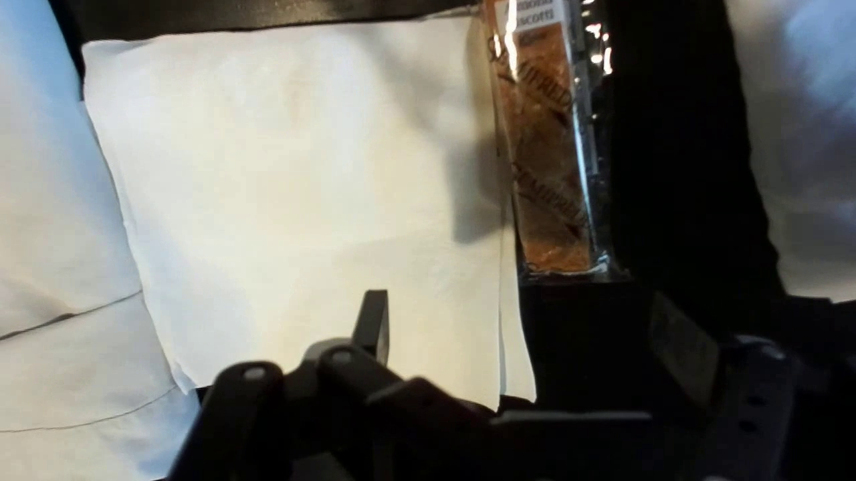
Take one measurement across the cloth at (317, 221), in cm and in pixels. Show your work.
Real size ≈ 16.7 cm
Edges: (128, 233), (500, 211)
Size in pixels = sqrt((500 - 128)^2 + (233 - 211)^2) = 373 px
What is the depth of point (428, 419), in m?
0.087
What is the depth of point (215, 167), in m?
0.205
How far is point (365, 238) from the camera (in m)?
0.212
